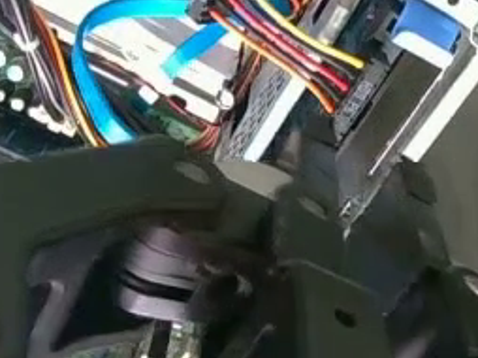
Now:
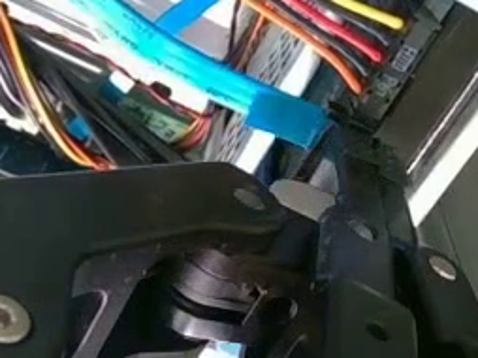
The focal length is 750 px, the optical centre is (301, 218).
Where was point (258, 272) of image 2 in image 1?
moved
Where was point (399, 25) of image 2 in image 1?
[361, 66]
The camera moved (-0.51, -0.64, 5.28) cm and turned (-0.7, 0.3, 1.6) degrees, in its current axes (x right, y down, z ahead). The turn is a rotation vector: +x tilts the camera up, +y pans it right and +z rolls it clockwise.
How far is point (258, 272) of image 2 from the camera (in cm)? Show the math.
Match in image 1: it moved, so can't triangulate
Depth ≈ 10.9 cm
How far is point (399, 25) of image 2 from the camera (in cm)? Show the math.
Match in image 1: (361, 66)
Lens distortion: small
With the camera's turn undone = (361, 66) rotated by (0.7, -0.3, -1.6) degrees = (353, 55)
Parallax in x = 353 - 399 = -46 px
Pixels from centre = 353 - 301 = 52 px
Depth = (focal length · move right - pixels from centre · move ahead) / parallax = (750 · (-0.51) - 52 · 5.28) / (-46) = (-382.5 - 274.56) / (-46) = -657.06 / (-46) = 14.3 cm
